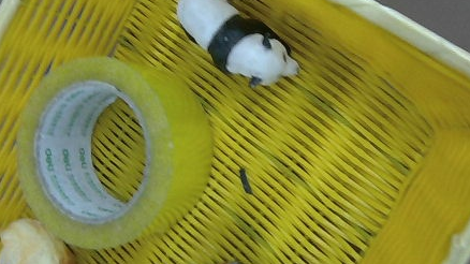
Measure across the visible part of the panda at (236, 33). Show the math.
True size ≈ 3.2 cm
Edge pixels: (211, 57), (252, 19)
Size in the image = √((252 - 211)² + (57 - 19)²) = 56 px
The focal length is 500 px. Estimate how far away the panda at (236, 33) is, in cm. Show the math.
Depth = focal length · true size / size in the image = 500 · 3.2 / 56 = 28.6 cm
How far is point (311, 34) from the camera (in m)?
0.297
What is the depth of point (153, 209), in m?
0.276
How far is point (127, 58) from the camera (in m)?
0.343
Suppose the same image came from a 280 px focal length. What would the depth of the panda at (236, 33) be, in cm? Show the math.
Depth = focal length · true size / size in the image = 280 · 3.2 / 56 = 16.0 cm
